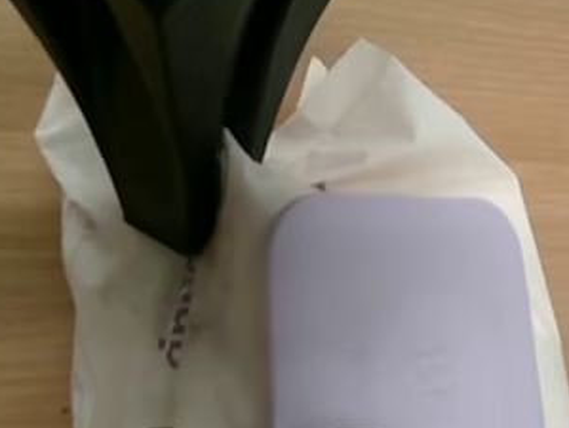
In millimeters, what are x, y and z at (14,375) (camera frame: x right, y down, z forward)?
(-68, 41, 191)

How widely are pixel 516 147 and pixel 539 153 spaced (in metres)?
0.011

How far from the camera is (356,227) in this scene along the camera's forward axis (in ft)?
0.467

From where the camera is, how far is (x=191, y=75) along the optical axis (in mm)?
122

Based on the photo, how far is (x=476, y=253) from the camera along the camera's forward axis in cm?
15.7

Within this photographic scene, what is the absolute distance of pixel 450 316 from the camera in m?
0.150

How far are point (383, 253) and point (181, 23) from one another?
6.0 centimetres

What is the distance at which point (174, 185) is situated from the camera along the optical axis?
14.5 cm

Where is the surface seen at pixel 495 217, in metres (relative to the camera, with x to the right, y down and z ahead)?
(0.047, 0.001, 0.160)

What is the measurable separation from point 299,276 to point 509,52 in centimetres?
17.7

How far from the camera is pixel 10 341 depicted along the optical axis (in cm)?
19.2

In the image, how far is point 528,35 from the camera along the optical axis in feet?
0.918

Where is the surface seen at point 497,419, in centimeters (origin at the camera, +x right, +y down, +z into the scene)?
(4.5, 4.3, 15.0)

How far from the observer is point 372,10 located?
9.96 inches

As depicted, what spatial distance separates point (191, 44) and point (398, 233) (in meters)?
0.057

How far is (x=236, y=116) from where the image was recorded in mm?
147

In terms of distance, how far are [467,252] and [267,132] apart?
0.162ft
